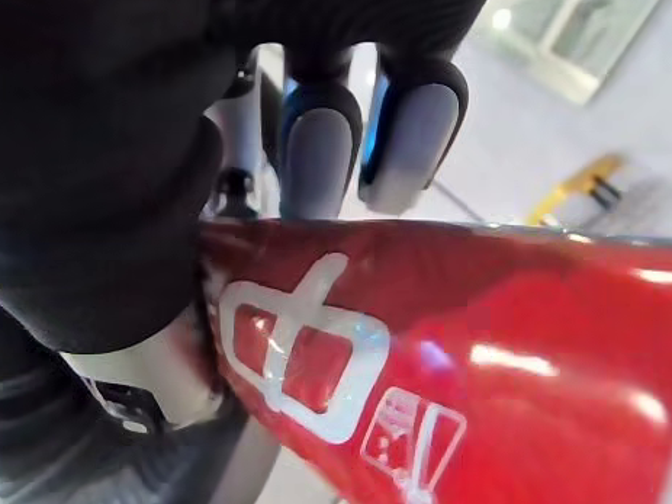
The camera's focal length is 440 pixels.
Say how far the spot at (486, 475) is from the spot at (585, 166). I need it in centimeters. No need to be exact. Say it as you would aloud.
Fifty-nine centimetres.

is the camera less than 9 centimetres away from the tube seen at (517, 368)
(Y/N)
Y.

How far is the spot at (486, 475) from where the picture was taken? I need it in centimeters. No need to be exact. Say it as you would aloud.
Six centimetres.

